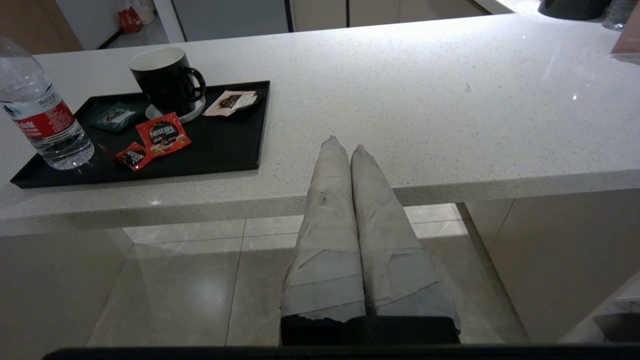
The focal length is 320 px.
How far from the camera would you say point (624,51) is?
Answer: 60.6 centimetres.
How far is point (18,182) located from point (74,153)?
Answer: 7.4 centimetres.
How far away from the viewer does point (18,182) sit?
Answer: 43.9 centimetres.
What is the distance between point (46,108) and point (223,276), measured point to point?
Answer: 106.2 centimetres.
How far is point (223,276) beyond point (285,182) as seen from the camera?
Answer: 94.0 centimetres.
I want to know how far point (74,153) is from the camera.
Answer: 46.3 centimetres.
